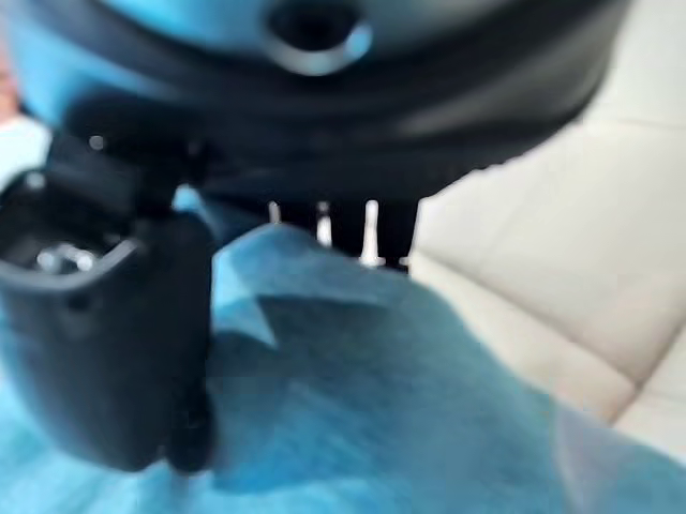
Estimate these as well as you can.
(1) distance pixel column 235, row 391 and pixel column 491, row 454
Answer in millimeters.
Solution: The distance is about 56 millimeters.
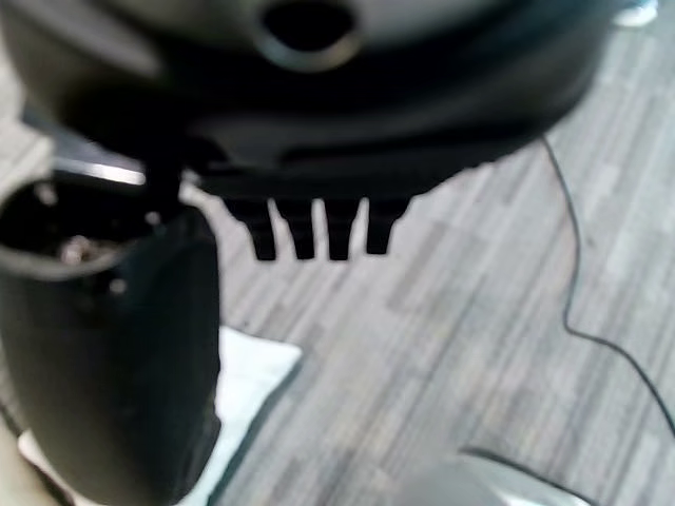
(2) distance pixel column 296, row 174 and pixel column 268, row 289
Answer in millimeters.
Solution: The distance is about 633 millimeters.
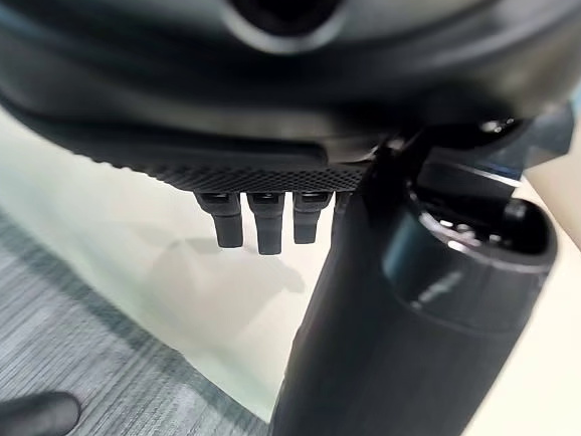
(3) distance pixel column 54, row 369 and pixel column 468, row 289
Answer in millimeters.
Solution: The distance is about 654 millimeters.
